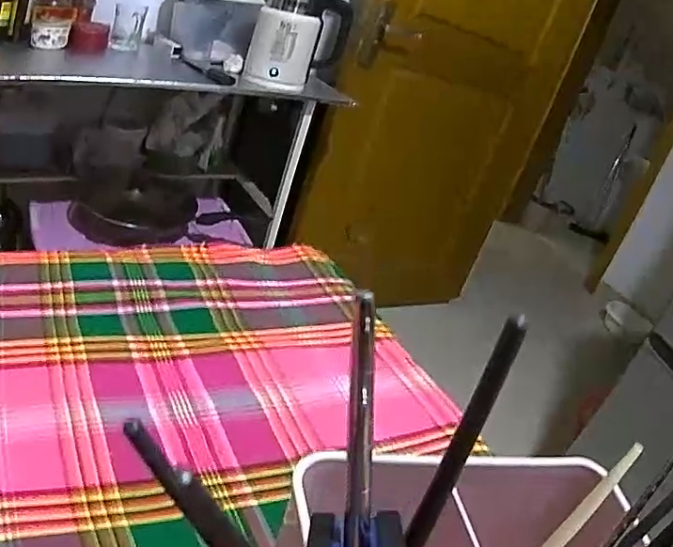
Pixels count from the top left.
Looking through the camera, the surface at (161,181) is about 54.1 inches away.
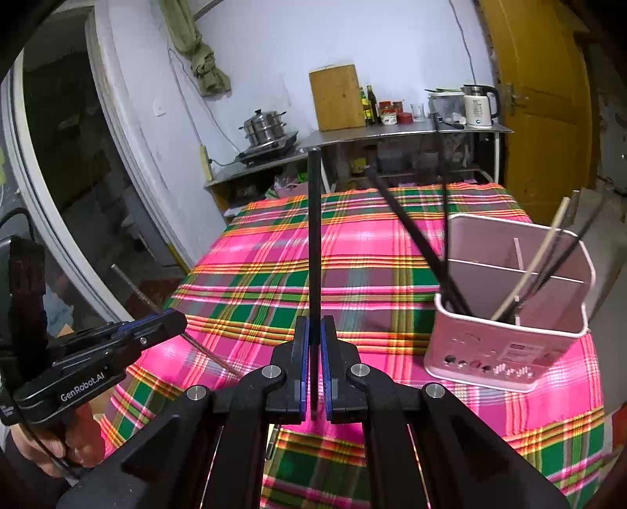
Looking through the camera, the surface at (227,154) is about 61.1 inches away.
